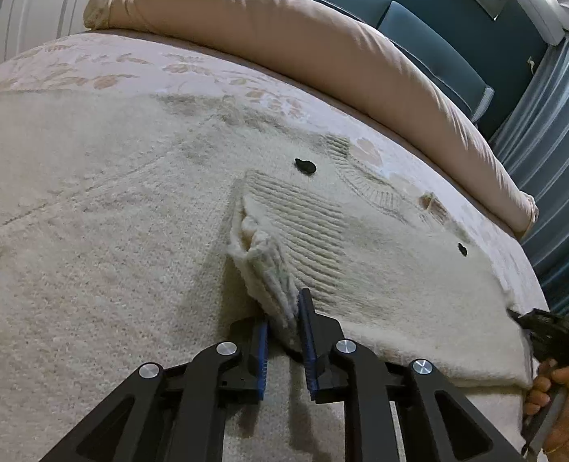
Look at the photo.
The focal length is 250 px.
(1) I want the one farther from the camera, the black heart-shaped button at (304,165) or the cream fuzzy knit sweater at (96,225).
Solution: The black heart-shaped button
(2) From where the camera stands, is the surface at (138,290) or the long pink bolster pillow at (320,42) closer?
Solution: The surface at (138,290)
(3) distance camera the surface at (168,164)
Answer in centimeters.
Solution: 16.2 cm
